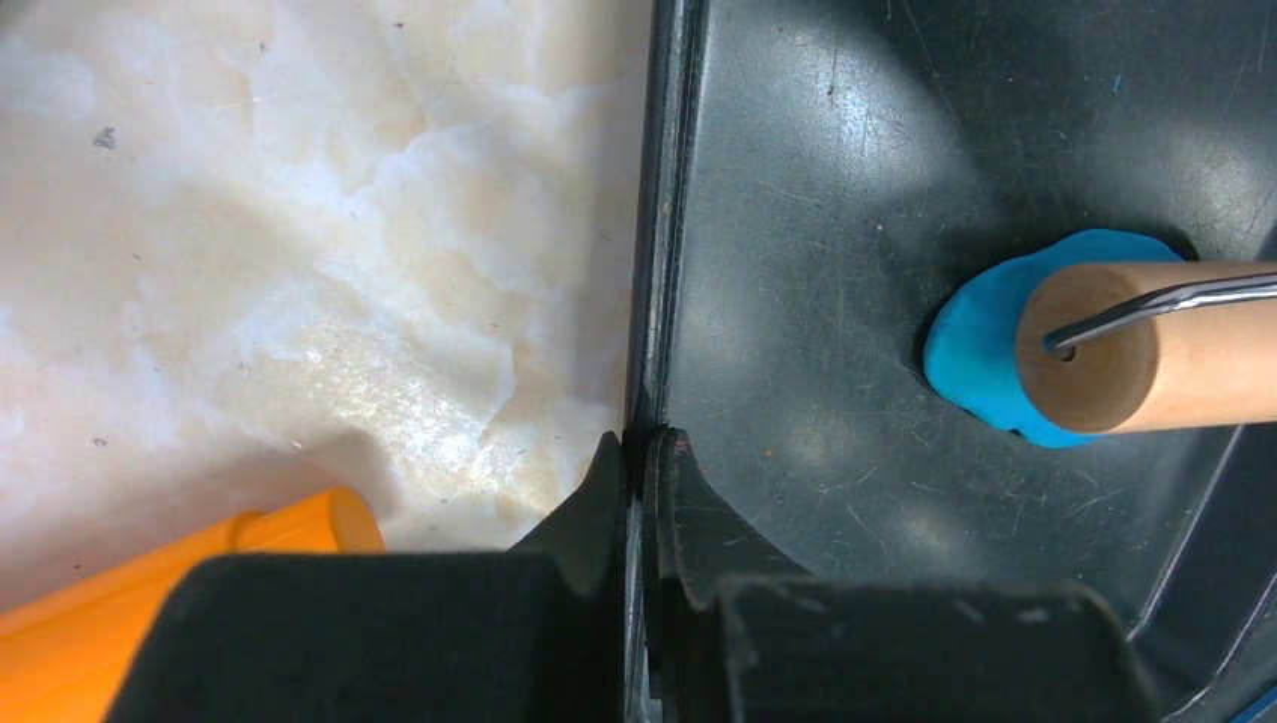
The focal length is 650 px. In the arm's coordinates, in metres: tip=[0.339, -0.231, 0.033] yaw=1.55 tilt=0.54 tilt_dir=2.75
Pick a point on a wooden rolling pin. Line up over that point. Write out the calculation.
Wooden rolling pin: pixel (1176, 369)
Spot straight below the gripper: (633, 411)
Error right in the picture ≈ 0.102 m
Error up in the picture ≈ 0.024 m
Picture right, in the arm's axes = (cos(yaw), sin(yaw)) = (cos(1.55), sin(1.55)) = (0.021, 1.000)
Picture up, in the arm's axes = (-sin(yaw), cos(yaw)) = (-1.000, 0.021)
Move = error right × picture right + error up × picture up = 0.102 × (0.021, 1.000) + 0.024 × (-1.000, 0.021) = (-0.022, 0.103) m
Goal = tip + move = (0.339, -0.231) + (-0.022, 0.103) = (0.317, -0.128) m
Distance to move = √((-0.022)² + 0.103²) = 0.105 m
Already lined up (within 0.02 m)? 0.105 ≥ 0.02, so no
